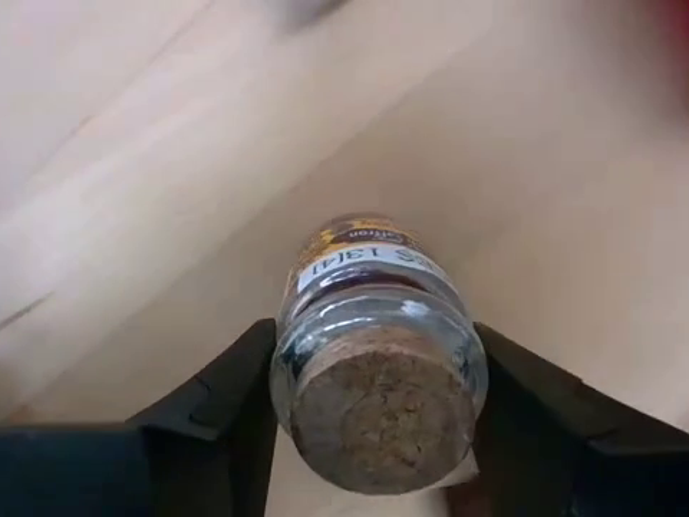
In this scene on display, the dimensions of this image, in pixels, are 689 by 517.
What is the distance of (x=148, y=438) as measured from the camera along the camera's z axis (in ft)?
0.127

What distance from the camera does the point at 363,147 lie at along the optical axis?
12.9 cm

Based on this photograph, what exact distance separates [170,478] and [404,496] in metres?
0.147

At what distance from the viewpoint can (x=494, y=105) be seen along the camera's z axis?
12.8 centimetres

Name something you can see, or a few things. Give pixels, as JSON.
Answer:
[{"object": "small glass jar", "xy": [376, 308]}]

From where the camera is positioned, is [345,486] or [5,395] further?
[5,395]

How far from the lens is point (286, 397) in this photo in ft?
0.263

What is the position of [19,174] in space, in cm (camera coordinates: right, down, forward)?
(-9.1, -2.3, 12.3)

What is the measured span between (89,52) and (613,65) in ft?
0.450

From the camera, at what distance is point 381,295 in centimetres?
8.1

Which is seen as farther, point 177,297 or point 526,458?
point 177,297

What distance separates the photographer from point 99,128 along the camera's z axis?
0.397 feet

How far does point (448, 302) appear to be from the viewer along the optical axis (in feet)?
0.283

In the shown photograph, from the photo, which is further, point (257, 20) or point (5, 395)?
point (5, 395)

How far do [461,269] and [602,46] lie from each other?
0.069 meters

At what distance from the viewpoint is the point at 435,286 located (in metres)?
0.088

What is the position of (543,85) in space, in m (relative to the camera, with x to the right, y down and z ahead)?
(0.053, -0.046, 0.127)

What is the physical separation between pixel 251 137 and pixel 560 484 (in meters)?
0.104
